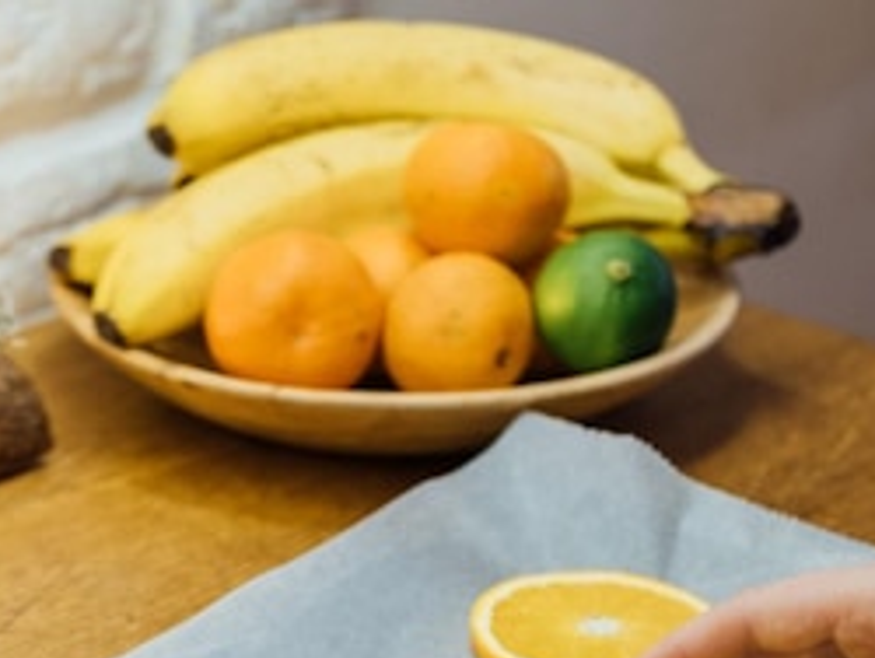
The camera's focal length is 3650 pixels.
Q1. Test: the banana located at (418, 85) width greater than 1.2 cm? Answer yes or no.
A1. Yes

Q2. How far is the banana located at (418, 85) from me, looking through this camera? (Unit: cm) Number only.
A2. 121.1

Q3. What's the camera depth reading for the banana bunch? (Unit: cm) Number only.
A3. 118.7

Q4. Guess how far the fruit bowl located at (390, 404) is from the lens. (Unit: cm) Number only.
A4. 110.1

